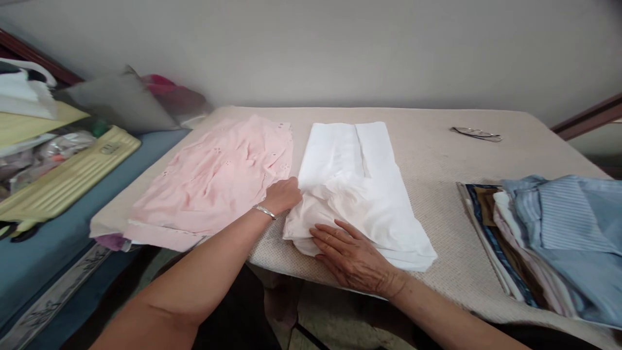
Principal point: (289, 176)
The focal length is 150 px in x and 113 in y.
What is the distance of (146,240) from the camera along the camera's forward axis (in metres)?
0.360

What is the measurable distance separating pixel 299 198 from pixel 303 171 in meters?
0.153

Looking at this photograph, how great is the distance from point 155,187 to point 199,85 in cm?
71.9

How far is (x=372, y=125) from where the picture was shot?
1.847ft

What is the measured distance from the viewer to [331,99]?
712 millimetres

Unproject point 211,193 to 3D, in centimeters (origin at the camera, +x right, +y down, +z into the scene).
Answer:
(-21.5, 6.4, 42.6)

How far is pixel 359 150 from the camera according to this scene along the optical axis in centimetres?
49.5

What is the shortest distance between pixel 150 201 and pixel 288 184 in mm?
390

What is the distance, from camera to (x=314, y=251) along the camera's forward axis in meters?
0.312

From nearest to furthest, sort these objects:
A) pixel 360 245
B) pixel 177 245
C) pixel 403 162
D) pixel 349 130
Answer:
pixel 360 245 → pixel 177 245 → pixel 403 162 → pixel 349 130

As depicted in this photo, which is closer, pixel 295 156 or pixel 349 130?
pixel 295 156

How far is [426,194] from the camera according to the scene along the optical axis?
0.392 meters

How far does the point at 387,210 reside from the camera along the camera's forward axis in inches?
13.91

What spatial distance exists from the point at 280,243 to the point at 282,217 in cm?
7.3

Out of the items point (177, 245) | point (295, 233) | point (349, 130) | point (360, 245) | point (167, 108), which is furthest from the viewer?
point (167, 108)

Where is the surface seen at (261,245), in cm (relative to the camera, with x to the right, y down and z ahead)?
(-6.0, 20.9, 34.7)

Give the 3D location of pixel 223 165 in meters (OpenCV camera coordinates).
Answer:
(-0.209, -0.043, 0.496)

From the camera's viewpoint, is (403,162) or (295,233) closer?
(295,233)

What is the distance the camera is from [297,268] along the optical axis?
0.314 metres

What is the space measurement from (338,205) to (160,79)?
3.317 ft

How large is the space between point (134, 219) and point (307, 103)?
2.768ft

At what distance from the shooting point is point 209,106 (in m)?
0.794

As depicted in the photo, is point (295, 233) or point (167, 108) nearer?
point (295, 233)
